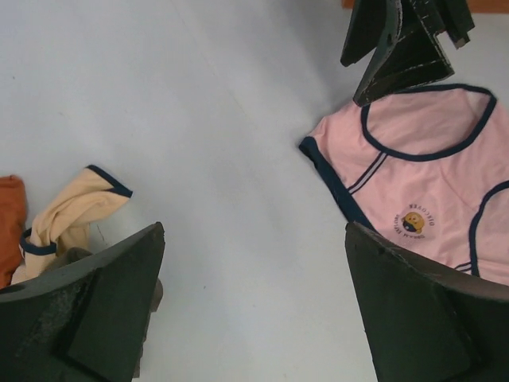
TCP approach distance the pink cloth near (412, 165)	0.163 m
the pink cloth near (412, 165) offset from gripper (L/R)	right by 0.177 m
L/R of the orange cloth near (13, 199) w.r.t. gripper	left
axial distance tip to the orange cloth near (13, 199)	0.120 m
